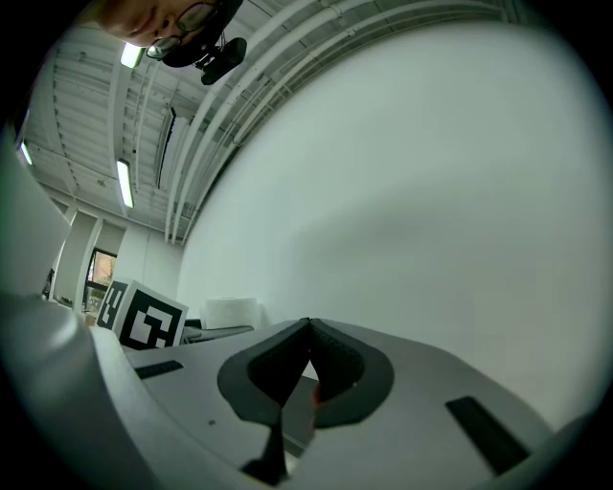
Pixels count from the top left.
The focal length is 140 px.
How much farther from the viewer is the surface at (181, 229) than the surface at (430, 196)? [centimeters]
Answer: 253.0
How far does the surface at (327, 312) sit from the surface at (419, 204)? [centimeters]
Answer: 19.4
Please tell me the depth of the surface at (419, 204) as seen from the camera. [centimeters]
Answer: 15.3
